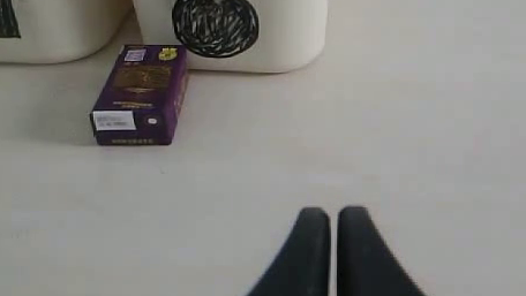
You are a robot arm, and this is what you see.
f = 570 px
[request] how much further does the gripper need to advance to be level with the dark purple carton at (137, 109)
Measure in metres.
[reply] 0.256 metres
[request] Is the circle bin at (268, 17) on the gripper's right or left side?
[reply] left
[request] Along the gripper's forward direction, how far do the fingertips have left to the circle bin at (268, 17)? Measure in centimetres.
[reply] 33.0 centimetres
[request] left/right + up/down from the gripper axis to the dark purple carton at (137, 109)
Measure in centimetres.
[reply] 13.4 centimetres left / 7.2 centimetres down
